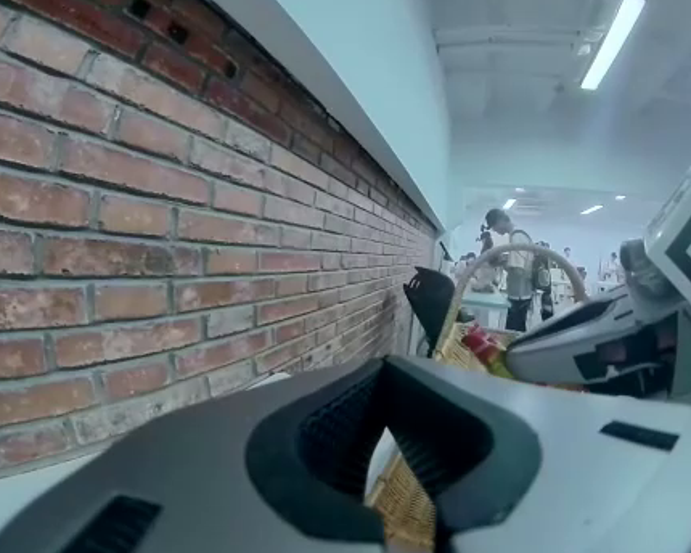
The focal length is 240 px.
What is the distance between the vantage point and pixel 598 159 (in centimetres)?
193.4

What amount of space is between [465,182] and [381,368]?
11.465 feet

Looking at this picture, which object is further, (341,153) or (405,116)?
(405,116)

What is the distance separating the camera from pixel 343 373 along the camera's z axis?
98 mm

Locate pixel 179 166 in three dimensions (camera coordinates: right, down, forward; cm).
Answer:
(-26.5, -16.1, 32.5)

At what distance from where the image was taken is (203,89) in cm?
31.3

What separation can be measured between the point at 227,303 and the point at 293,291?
0.651 feet

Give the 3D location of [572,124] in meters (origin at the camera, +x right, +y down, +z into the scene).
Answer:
(3.012, -1.961, 1.992)

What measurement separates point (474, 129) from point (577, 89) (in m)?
1.52

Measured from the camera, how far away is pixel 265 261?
0.53 metres

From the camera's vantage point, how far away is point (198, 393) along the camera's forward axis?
16.22 inches

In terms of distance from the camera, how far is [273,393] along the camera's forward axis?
0.08 metres

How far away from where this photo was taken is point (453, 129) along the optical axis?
2.81m

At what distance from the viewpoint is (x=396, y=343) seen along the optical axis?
1678 millimetres

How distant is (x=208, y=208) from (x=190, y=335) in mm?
218

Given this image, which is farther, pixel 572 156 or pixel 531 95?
pixel 572 156

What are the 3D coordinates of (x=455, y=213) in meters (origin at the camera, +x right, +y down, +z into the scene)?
(1.510, -0.857, 3.035)

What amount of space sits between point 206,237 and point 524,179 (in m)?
3.59

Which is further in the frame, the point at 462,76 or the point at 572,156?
the point at 572,156

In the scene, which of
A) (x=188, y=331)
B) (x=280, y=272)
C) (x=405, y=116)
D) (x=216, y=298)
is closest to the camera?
(x=188, y=331)

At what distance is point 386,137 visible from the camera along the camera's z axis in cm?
68.6

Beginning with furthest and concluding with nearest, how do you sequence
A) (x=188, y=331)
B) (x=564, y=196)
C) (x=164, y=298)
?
(x=564, y=196) → (x=188, y=331) → (x=164, y=298)

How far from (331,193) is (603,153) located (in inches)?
150.78
